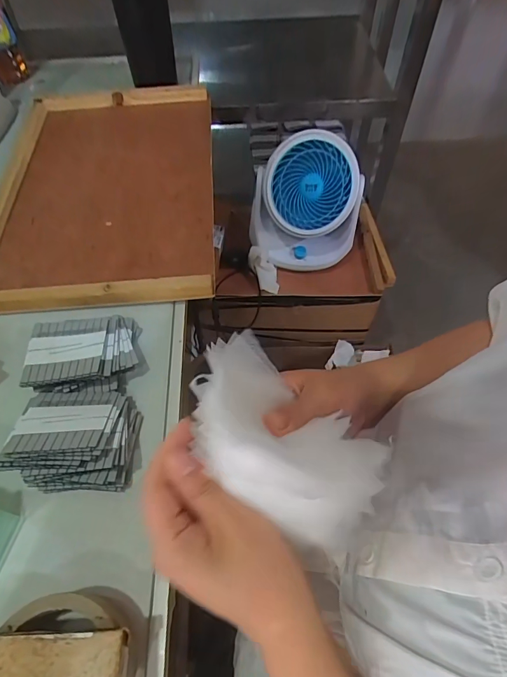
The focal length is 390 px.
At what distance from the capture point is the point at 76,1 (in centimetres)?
103.9

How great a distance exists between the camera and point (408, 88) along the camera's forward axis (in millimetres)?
997

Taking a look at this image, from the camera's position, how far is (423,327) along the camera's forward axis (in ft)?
6.10

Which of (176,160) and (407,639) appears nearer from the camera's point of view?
(407,639)

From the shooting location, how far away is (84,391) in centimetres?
37.4

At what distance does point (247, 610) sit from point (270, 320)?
85.6cm

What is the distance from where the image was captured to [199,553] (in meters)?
0.19

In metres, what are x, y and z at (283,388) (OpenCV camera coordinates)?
(0.022, 0.040, 0.282)

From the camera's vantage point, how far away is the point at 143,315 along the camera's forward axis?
1.496ft

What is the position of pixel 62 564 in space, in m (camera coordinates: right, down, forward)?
(-0.160, 0.191, 0.294)

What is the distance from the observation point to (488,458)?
0.667 feet

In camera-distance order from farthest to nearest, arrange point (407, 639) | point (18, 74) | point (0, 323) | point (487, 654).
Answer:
point (18, 74)
point (0, 323)
point (407, 639)
point (487, 654)

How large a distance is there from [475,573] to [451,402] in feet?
0.36

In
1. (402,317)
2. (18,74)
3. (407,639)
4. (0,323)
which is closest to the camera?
(407,639)

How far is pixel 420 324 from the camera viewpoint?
1859 mm

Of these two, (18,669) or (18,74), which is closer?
(18,669)

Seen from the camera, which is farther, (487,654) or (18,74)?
(18,74)

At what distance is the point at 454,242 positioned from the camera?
185.0cm

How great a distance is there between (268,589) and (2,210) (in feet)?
1.94

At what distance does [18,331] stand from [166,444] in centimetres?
30.7

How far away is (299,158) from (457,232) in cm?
132.5

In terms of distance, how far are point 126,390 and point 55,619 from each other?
0.694 ft

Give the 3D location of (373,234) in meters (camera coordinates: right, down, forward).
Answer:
(0.311, -0.254, 1.067)
